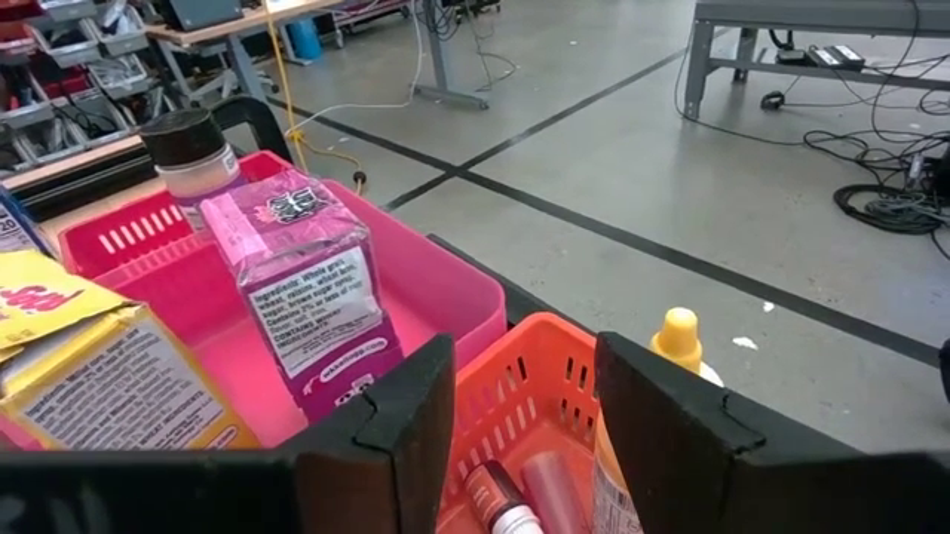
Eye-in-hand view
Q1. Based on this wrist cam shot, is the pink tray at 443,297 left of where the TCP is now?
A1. yes

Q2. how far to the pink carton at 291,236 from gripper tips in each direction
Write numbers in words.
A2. left seven centimetres, up one centimetre, forward five centimetres

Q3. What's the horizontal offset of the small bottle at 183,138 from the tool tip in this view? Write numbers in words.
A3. left nineteen centimetres

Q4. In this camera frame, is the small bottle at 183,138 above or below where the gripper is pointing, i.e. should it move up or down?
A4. up

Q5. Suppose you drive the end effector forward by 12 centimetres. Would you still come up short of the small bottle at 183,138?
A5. yes

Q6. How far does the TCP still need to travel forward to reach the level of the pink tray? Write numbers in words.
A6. thirteen centimetres

